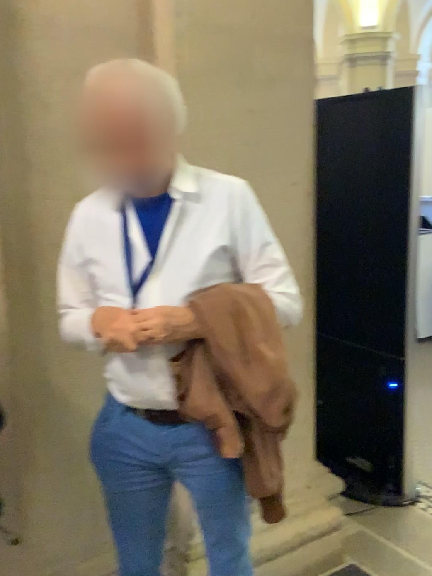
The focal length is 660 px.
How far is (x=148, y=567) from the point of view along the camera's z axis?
5.65 ft

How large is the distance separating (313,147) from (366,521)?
160 cm

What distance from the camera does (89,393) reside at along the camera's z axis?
6.87 ft

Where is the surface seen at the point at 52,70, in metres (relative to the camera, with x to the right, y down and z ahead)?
(-0.46, -0.61, 1.86)

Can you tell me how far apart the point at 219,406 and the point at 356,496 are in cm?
188

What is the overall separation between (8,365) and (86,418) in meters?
0.33

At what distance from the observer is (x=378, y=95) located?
2812 millimetres

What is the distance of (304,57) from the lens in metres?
2.24

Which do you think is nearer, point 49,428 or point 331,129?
point 49,428

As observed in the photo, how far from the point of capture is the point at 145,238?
4.99 feet

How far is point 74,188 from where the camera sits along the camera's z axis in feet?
6.45

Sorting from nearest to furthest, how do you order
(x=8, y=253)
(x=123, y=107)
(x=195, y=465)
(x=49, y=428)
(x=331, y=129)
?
(x=123, y=107) → (x=195, y=465) → (x=8, y=253) → (x=49, y=428) → (x=331, y=129)

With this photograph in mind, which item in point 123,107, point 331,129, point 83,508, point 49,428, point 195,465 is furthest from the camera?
point 331,129

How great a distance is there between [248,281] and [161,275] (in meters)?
0.20

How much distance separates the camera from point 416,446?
355 centimetres

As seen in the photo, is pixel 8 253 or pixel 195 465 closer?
pixel 195 465

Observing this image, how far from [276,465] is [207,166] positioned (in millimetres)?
992

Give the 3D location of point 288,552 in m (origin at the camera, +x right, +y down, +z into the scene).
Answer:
(0.27, 0.97, 2.41)

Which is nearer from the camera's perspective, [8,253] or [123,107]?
[123,107]

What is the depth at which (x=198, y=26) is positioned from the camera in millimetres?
2002

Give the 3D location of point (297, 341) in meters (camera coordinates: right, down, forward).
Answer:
(0.29, 0.19, 2.34)

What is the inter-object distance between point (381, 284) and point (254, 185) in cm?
102

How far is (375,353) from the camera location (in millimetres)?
2999
